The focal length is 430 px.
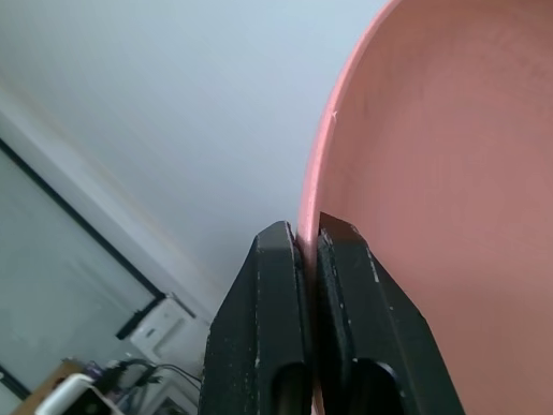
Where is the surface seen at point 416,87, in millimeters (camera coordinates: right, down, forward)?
(43, -38, 133)

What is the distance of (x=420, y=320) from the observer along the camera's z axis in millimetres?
67

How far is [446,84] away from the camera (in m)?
0.141

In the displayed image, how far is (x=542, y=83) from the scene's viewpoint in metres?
0.162

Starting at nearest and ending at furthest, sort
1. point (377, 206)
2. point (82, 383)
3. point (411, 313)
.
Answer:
1. point (411, 313)
2. point (377, 206)
3. point (82, 383)

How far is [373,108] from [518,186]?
0.245 ft

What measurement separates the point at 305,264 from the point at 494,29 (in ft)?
0.389

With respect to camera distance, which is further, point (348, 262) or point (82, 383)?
point (82, 383)

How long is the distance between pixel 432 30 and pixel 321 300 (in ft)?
0.317

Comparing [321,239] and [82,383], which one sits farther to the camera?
[82,383]

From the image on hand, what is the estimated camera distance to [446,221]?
0.137m

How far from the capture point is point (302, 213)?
0.278ft

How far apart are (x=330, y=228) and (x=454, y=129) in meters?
0.084

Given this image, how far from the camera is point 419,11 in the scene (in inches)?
4.70

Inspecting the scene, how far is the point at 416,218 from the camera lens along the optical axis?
0.132m

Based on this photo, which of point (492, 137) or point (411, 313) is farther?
point (492, 137)

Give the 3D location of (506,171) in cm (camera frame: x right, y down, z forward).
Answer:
(8.3, -1.3, 15.5)

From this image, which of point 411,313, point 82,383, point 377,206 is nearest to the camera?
point 411,313

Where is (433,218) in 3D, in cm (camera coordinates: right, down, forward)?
(4.9, 0.3, 13.5)

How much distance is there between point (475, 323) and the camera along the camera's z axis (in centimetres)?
13.8

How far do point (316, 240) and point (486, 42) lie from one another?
0.111 m

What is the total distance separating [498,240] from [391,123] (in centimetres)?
6.0

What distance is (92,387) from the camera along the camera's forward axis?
356mm
